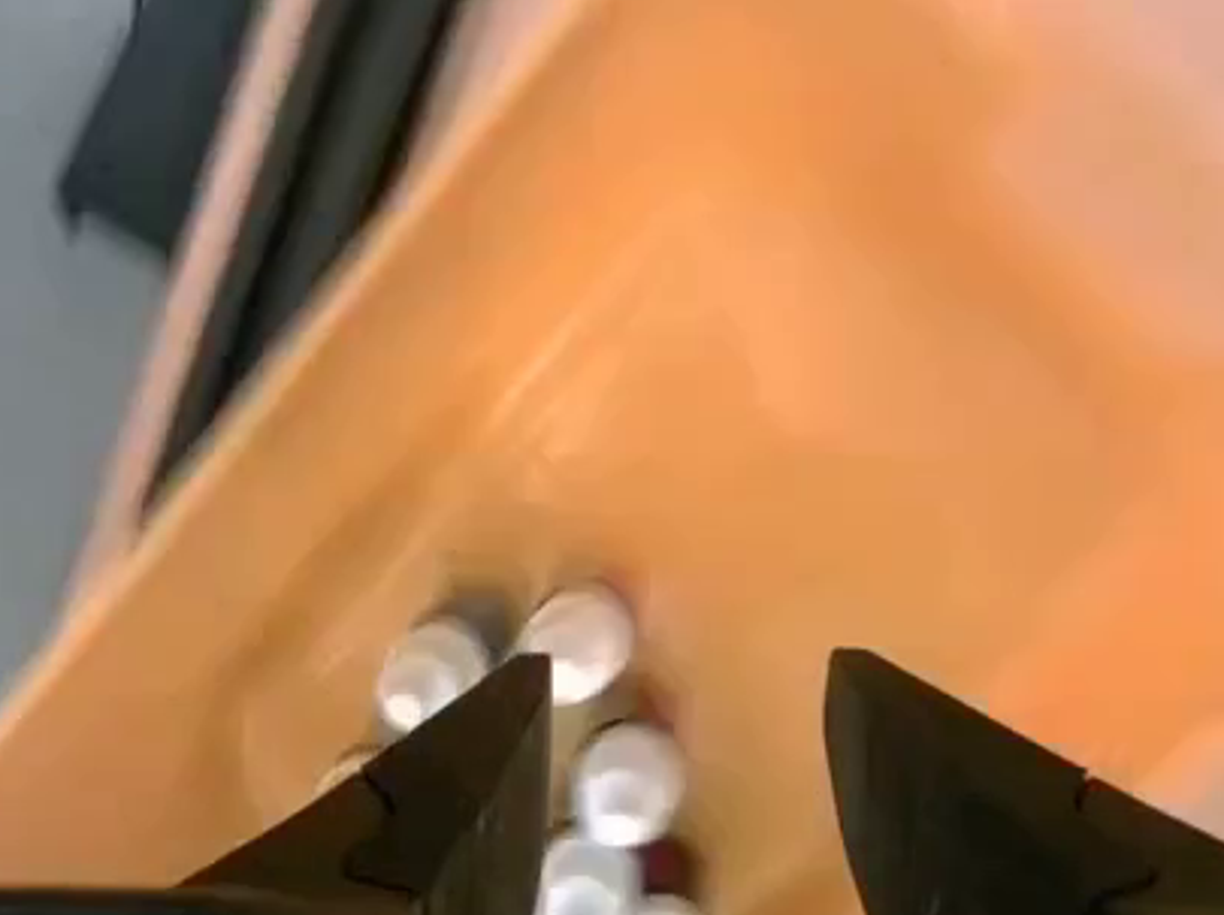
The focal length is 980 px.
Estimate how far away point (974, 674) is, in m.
0.20
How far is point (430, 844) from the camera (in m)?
0.06
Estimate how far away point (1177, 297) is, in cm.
18.8
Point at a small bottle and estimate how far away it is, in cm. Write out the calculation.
Position in the image: (578, 629)
Edge pixels: (542, 605), (615, 678)
Apparent span = sqrt((615 - 542)**2 + (678 - 605)**2) = 103 px
Physical span ~ 1.9 cm
Depth = focal length * physical span / apparent span = 980 * 1.9 / 103 = 18.1 cm
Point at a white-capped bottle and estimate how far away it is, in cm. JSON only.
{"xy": [590, 874], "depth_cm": 17.1}
